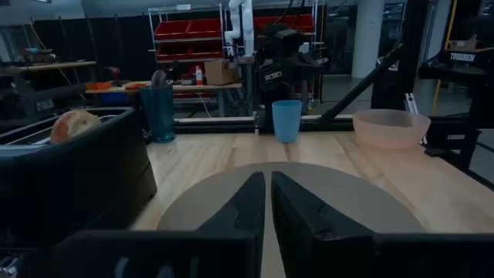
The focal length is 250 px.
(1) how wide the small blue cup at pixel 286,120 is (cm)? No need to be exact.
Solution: Something like 7 cm.
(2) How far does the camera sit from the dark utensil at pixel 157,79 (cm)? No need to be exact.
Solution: Somewhere near 72 cm.
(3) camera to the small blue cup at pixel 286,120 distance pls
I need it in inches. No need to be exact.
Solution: Roughly 26 in from the viewpoint.
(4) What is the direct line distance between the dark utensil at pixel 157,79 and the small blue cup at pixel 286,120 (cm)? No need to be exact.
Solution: Best guess: 39 cm.
